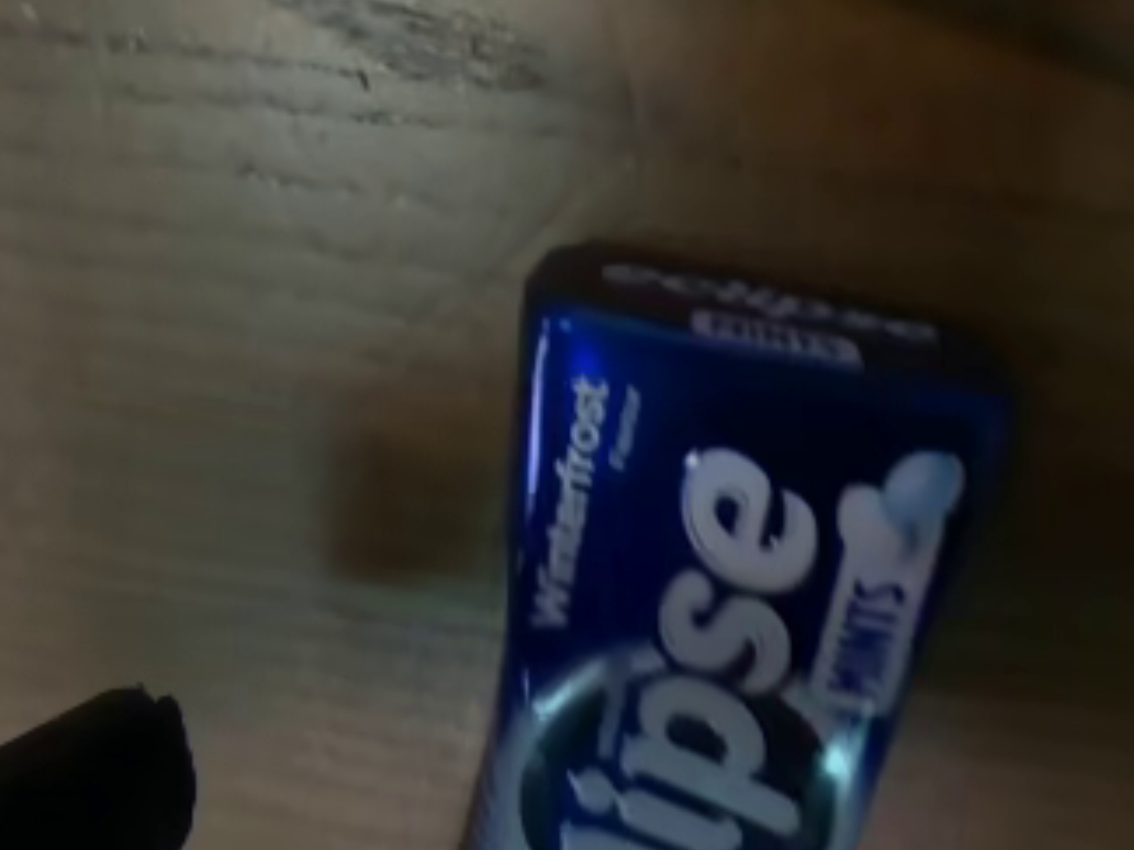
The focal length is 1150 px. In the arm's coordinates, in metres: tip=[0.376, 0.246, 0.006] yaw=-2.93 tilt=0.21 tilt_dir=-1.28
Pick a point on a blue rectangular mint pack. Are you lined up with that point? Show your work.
Blue rectangular mint pack: pixel (722, 655)
Where the gripper would land: (735, 702)
Error right in the image ≈ -0.002 m
Error up in the image ≈ 0.006 m
Image right, in the arm's axes = (cos(yaw), sin(yaw)) = (cos(-2.93), sin(-2.93)) = (-0.978, -0.210)
Image up, in the arm's axes = (-sin(yaw), cos(yaw)) = (0.210, -0.978)
Move = error right × image right + error up × image up = -0.002 × (-0.978, -0.210) + 0.006 × (0.210, -0.978) = (0.003, -0.005) m
Target = tip + move = (0.376, 0.246) + (0.003, -0.005) = (0.379, 0.241) m
Length of the move = √(0.003² + (-0.005)²) = 0.006 m
Lined up (within 0.02 m)? 0.006 < 0.02, so yes
